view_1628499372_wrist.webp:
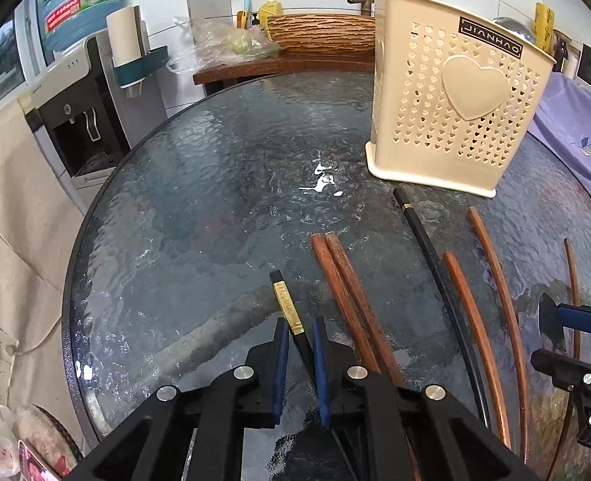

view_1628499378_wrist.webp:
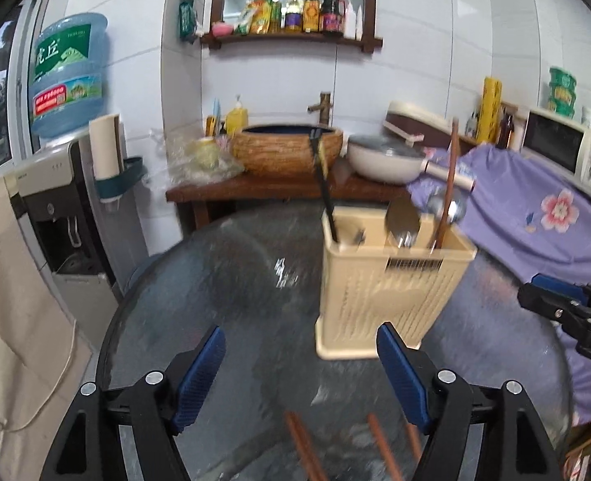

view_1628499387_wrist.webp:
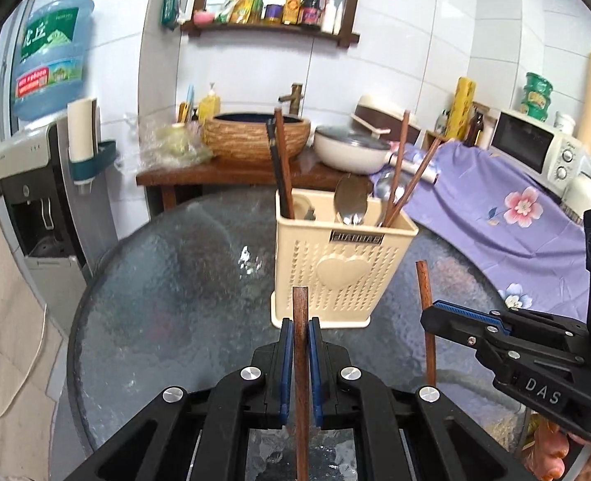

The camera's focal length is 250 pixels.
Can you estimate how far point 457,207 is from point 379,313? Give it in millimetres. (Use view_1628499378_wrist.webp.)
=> 148
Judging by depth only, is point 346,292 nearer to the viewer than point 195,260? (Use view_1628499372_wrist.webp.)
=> yes
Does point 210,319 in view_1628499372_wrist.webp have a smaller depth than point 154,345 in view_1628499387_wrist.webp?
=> yes
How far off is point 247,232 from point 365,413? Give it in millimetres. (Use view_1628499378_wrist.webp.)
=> 401
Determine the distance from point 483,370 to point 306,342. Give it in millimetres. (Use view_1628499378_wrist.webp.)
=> 251
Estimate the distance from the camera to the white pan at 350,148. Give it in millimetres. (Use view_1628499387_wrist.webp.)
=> 764
